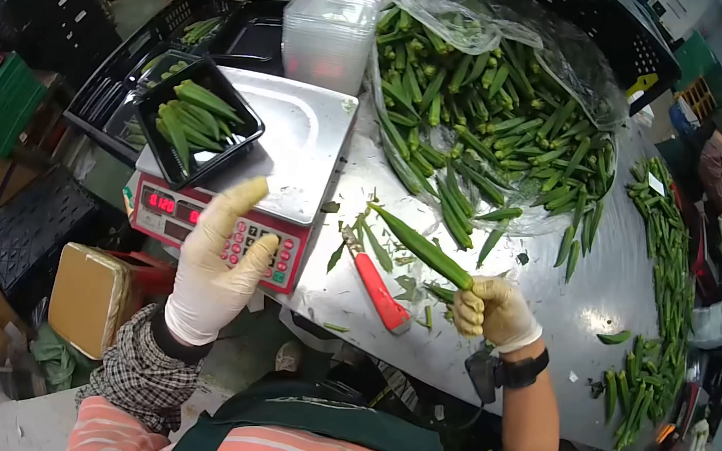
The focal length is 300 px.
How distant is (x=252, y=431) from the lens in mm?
187

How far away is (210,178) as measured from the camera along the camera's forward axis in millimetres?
371

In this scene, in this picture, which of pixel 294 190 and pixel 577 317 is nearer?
pixel 294 190

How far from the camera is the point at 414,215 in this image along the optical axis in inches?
20.13

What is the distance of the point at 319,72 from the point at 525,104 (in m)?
0.419

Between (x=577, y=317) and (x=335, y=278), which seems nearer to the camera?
(x=335, y=278)

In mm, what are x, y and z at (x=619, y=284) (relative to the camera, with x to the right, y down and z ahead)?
(678, 141, 563)

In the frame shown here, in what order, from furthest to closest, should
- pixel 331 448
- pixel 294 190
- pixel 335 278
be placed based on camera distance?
pixel 335 278, pixel 294 190, pixel 331 448

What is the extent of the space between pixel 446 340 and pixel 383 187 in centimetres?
28.1

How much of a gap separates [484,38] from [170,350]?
2.041ft

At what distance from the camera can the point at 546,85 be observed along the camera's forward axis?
0.529 m

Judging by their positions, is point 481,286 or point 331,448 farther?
point 481,286

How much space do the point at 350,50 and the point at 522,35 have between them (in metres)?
0.347

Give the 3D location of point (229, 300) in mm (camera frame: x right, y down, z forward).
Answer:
(-98, 56, 206)

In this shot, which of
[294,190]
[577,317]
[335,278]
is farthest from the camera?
[577,317]

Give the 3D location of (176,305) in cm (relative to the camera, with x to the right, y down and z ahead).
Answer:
(-14.2, 6.2, 19.8)

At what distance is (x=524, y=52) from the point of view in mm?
489

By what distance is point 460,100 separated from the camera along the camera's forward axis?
1.688ft

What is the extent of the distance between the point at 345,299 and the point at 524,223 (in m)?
0.376

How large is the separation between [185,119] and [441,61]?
1.449 feet

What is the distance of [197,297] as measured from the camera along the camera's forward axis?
0.639 ft

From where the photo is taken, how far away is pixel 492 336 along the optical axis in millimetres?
311

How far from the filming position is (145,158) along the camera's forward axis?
0.363 m
